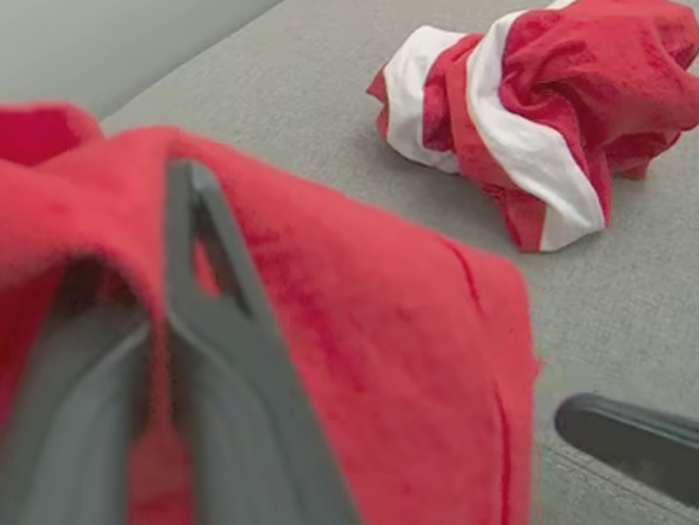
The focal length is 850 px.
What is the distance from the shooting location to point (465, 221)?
19.80 inches

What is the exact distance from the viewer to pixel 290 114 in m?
0.576

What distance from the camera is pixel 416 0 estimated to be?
2.421ft

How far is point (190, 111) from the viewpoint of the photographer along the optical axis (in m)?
0.581

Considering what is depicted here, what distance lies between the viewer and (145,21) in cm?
98.3

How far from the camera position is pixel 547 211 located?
47.6cm

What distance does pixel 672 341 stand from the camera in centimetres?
46.0

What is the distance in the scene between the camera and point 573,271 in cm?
48.6

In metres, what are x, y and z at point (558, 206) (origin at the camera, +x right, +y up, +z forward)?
(0.105, 0.031, 0.466)

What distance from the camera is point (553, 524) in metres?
0.429

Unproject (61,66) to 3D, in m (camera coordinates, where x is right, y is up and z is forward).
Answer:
(-0.309, 0.209, 0.860)

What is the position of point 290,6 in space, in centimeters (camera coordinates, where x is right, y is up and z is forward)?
(-5.1, 23.1, 74.8)
